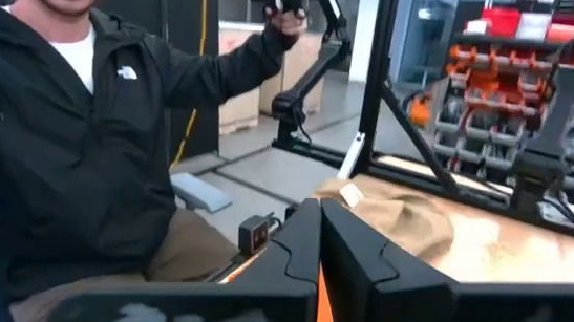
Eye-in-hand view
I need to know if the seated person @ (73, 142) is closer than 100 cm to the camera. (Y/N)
Y
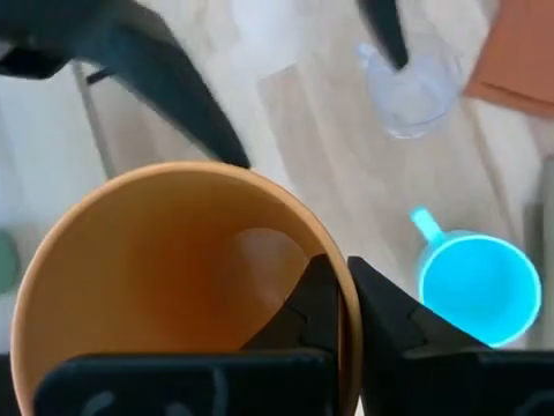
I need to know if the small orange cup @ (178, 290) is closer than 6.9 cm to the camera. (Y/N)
N
